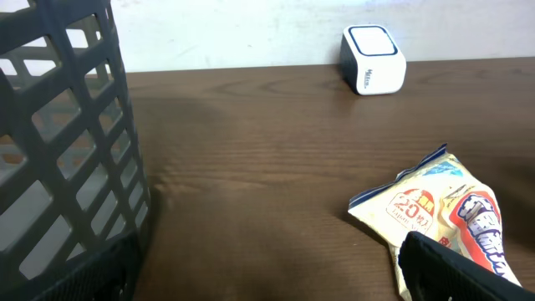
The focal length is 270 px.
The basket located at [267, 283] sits 14.9 cm from the gripper's fingertips.
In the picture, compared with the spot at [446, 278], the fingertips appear higher.
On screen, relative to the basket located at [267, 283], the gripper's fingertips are higher.
